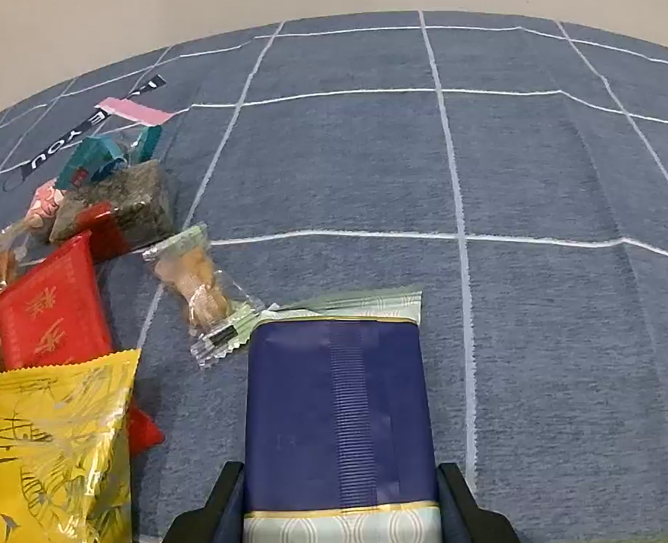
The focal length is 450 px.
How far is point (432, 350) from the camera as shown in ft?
0.477

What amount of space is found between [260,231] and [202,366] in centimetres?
6.8

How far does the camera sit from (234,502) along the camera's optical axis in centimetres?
9.2

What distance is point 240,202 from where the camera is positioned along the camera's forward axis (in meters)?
0.210

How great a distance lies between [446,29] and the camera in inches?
12.78

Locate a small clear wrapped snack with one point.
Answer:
[198, 288]

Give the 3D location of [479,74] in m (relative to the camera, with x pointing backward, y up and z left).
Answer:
(-0.267, 0.135, -0.094)

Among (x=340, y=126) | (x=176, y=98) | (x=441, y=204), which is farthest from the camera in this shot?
(x=176, y=98)

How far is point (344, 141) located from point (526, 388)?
15.5 centimetres

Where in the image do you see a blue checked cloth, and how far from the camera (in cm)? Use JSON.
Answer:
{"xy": [596, 317], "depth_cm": 14.4}

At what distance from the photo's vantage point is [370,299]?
155mm

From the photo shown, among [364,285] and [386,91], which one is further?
[386,91]

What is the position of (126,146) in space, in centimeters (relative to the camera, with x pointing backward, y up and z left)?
(-21.1, 7.0, 10.7)

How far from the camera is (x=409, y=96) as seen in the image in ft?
0.830

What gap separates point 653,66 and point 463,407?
359 millimetres

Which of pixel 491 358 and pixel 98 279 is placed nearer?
pixel 491 358

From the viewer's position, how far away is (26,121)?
0.386m

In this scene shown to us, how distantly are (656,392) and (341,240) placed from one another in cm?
13.5

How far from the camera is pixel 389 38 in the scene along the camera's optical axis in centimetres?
32.1
